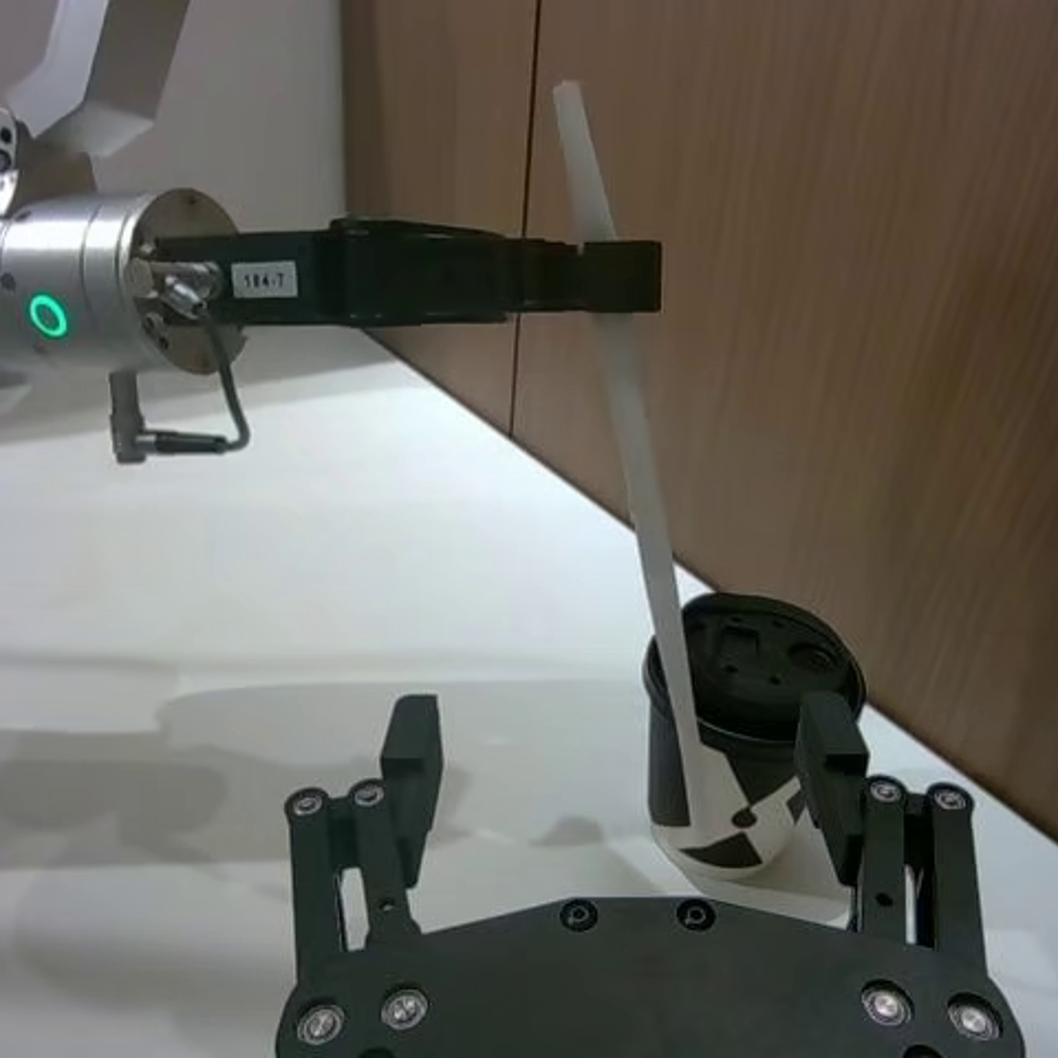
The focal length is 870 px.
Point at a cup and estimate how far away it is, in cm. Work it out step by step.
Pixel: (761, 651)
Opposite edges: (663, 847), (792, 606)
Span in pixels = sqrt((792 - 663)^2 + (847 - 606)^2) = 273 px
Real span ≈ 12.1 cm
Distance = focal length * real span / span in pixels = 870 * 12.1 / 273 = 38.6 cm
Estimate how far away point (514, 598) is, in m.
0.557
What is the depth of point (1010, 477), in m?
0.396
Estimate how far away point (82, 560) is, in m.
0.561
